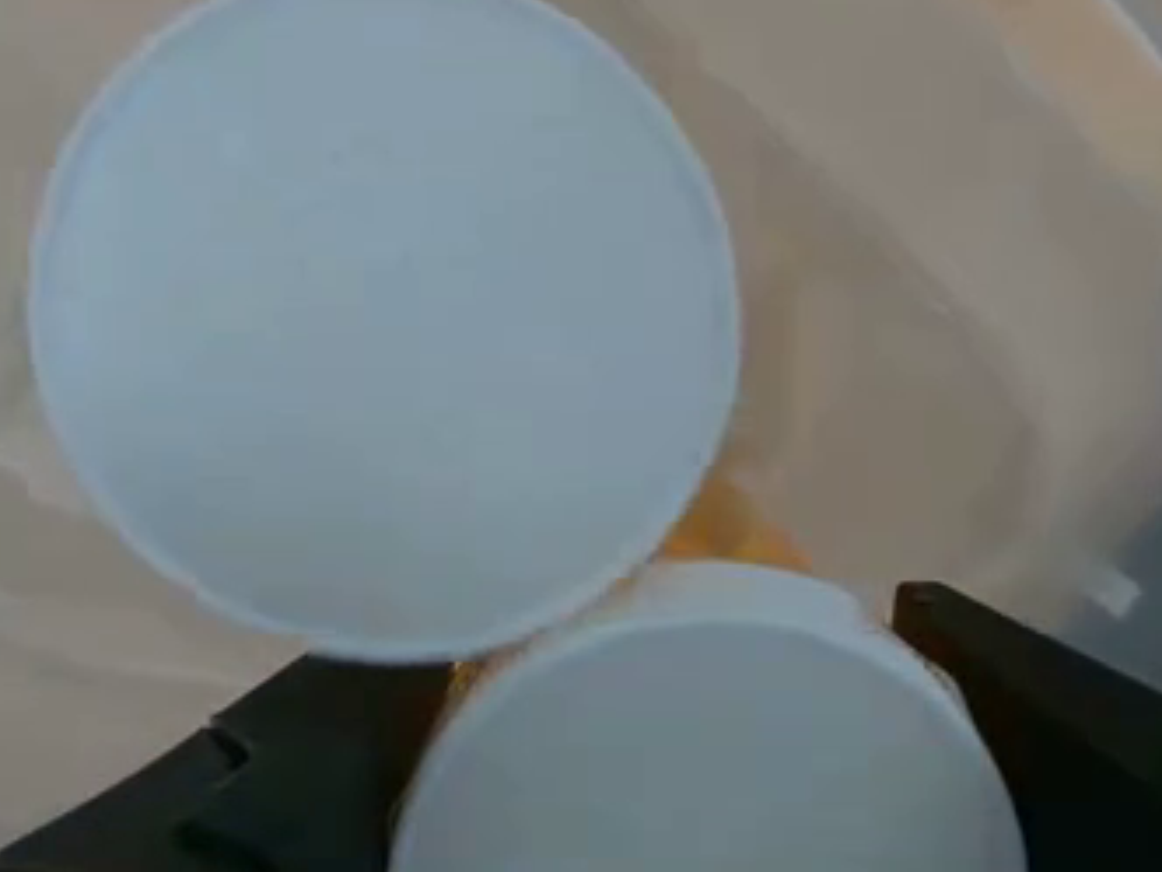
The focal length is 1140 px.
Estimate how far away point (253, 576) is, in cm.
6.8
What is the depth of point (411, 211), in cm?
6.5
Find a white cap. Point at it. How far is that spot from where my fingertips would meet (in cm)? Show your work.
Where the fingertips would meet: pixel (697, 622), depth ≈ 10.9 cm
White cap: pixel (715, 824), depth ≈ 7.3 cm
Ahead = object depth − fingertip depth = 7.3 − 10.9 = -3.6 cm
Right of the fingertips ≈ -0.2 cm
Down from the fingertips ≈ 0.7 cm
Total distance = √(ahead² + right² + down²) = √((-3.6)² + (-0.2)² + 0.7²) = 3.7 cm
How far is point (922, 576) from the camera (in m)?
0.16
